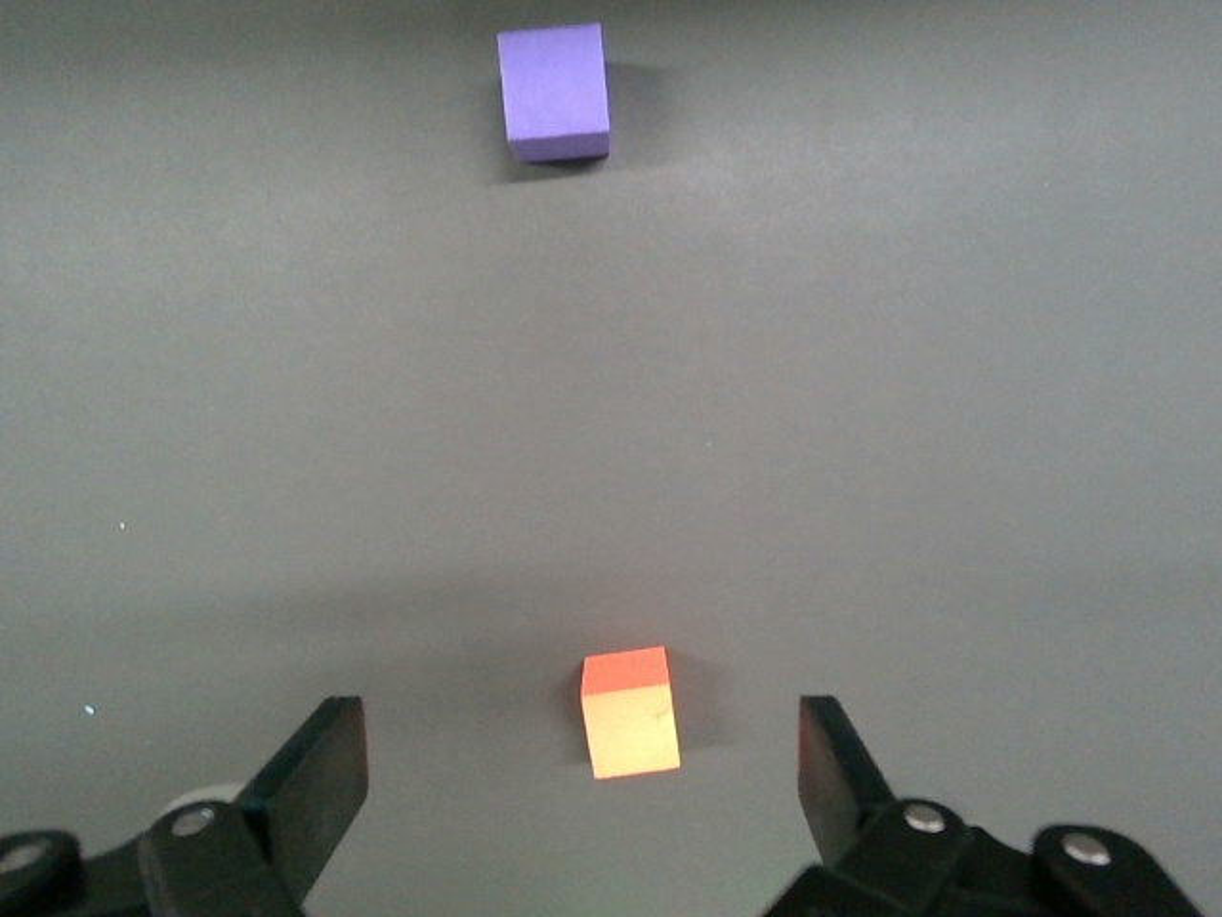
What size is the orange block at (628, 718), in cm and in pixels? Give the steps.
Real size ≈ 8.4 cm
Edge pixels: (620, 652), (636, 773)
Size in the image = √((636 - 620)² + (773 - 652)²) = 122 px
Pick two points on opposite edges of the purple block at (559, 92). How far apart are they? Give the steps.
Real size ≈ 6.1 cm
Edge pixels: (502, 98), (605, 89)
Size in the image = √((605 - 502)² + (98 - 89)²) = 103 px
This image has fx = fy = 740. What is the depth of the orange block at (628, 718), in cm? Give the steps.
Distance from the camera = focal length · real size / size in the image = 740 · 8.4 / 122 = 51.0 cm
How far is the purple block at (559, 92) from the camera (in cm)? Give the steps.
Distance from the camera = focal length · real size / size in the image = 740 · 6.1 / 103 = 43.8 cm
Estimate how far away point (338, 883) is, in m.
0.589
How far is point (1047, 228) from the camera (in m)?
0.502
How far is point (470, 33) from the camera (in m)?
0.480
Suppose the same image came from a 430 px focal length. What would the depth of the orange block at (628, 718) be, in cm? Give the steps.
Distance from the camera = focal length · real size / size in the image = 430 · 8.4 / 122 = 29.6 cm
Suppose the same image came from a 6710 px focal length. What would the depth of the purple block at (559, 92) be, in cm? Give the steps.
Distance from the camera = focal length · real size / size in the image = 6710 · 6.1 / 103 = 397.4 cm
